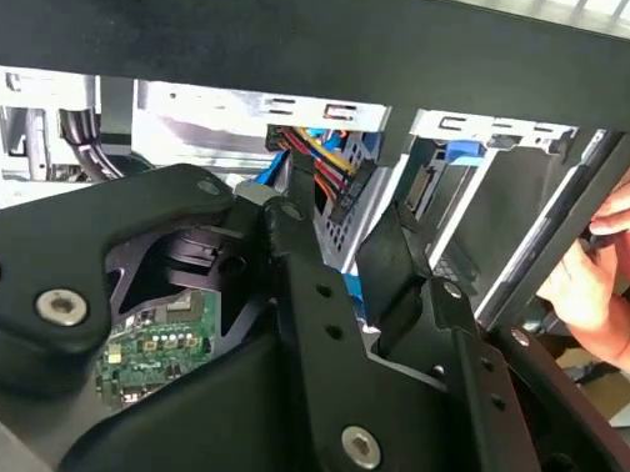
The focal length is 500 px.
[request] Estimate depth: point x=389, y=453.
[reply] 0.067 meters
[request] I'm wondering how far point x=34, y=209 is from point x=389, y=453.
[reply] 0.068 meters
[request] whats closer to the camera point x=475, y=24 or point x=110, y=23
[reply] point x=110, y=23
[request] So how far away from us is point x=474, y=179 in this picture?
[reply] 0.232 meters
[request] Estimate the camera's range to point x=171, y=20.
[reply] 0.128 meters
